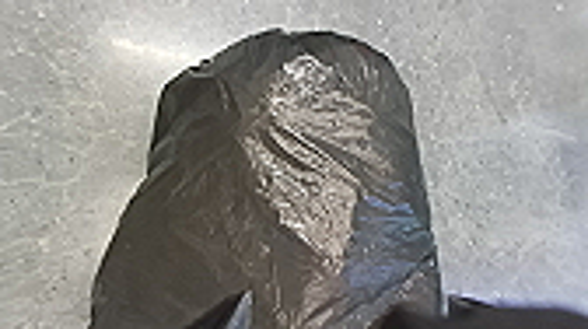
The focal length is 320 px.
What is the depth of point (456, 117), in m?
0.627
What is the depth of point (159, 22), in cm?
42.3
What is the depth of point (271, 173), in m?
0.206
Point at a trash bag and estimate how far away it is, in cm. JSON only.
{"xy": [274, 218], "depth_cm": 20.1}
